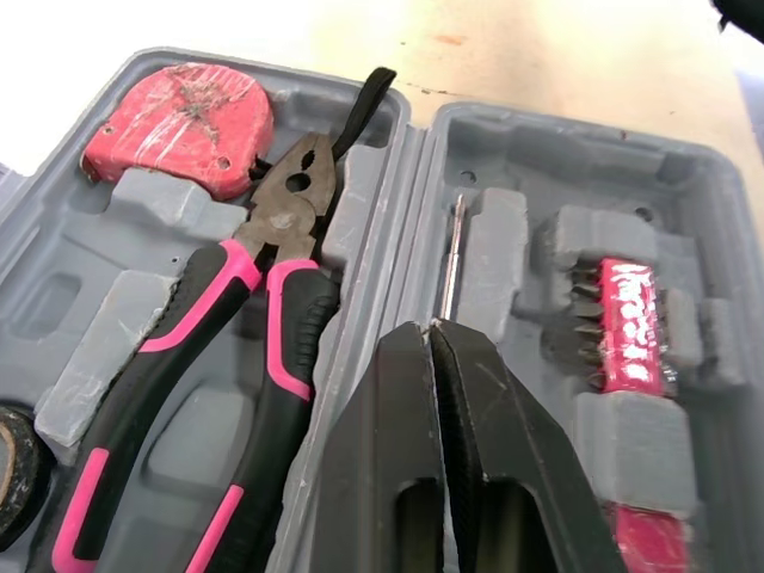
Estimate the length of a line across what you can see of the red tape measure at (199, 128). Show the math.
True span ≈ 5.6 cm
Edges: (111, 115), (270, 140)
Span in the image = √((270 − 111)² + (140 − 115)²) = 161 px
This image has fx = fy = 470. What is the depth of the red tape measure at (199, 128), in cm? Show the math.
Distance = focal length × true span ÷ span in the image = 470 × 5.6 ÷ 161 = 16.3 cm
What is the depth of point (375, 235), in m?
0.14
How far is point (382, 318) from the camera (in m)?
0.12
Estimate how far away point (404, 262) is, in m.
0.13
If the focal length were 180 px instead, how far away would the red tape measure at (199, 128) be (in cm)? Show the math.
Distance = focal length × true span ÷ span in the image = 180 × 5.6 ÷ 161 = 6.3 cm
